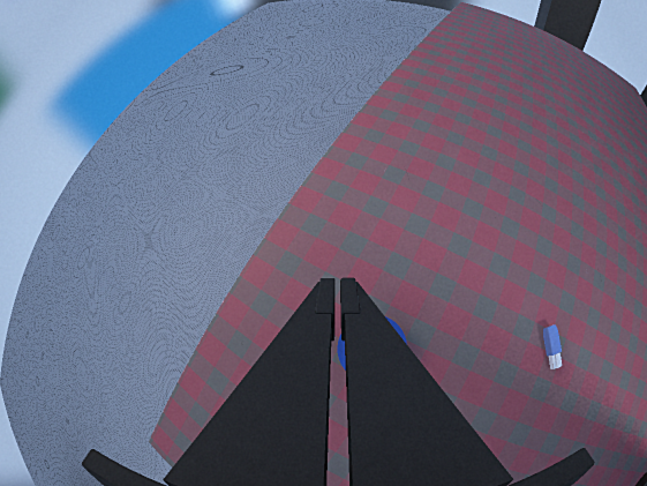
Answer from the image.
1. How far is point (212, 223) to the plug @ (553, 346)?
It comes to 63.8 inches.
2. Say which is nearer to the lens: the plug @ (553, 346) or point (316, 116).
The plug @ (553, 346) is nearer.
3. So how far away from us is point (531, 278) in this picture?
8.3 inches from the camera.
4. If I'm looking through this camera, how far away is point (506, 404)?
About 6.6 inches.
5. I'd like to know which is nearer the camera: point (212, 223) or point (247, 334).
Point (247, 334) is closer.
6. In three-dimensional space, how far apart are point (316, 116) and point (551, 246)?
Close to 70.2 inches.
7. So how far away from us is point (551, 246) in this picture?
It's about 8.5 inches away.
